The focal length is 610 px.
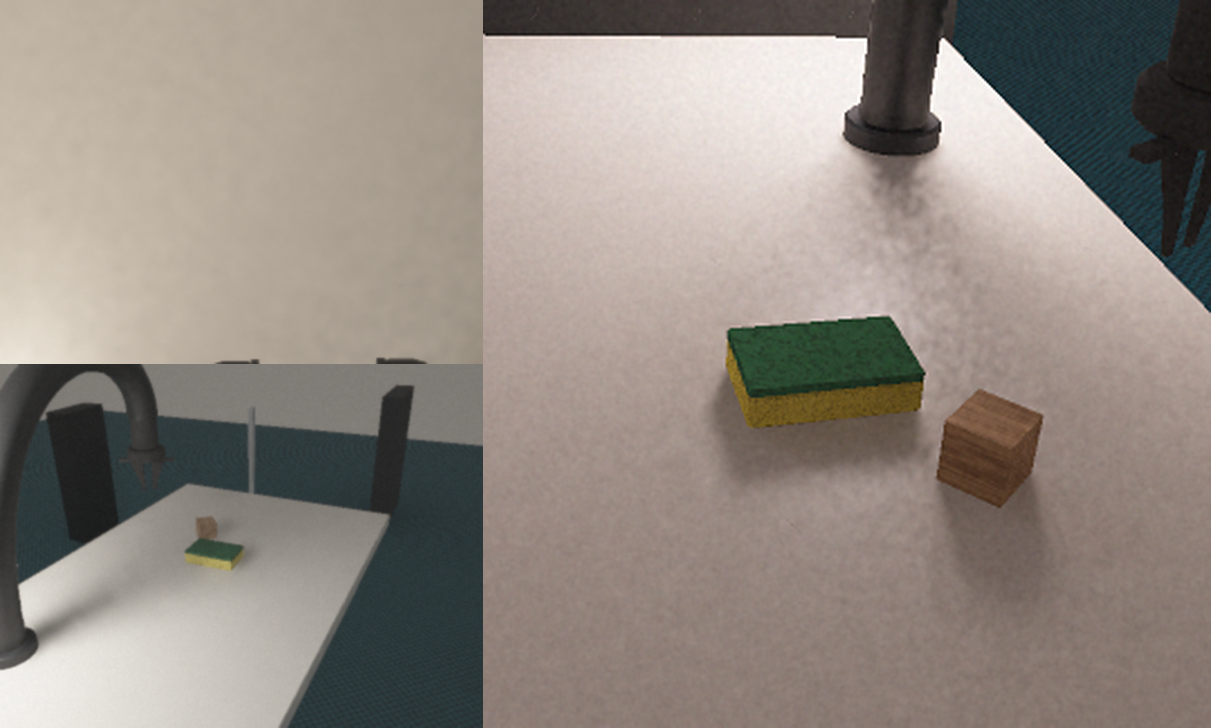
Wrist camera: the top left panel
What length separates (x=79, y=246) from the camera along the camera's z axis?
20.7cm

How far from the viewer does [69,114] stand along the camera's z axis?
0.613 ft

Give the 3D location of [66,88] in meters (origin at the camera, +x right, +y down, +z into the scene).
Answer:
(-0.053, -0.028, 0.183)

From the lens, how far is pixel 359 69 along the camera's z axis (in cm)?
18.0

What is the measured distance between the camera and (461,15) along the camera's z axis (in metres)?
0.173

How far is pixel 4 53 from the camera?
179 millimetres

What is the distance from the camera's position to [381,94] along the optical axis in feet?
0.603

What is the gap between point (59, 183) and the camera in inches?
7.76

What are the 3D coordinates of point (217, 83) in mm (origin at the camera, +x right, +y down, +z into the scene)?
(-7, -30, 182)

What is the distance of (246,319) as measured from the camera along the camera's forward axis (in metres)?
0.220

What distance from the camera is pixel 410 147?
0.191 m
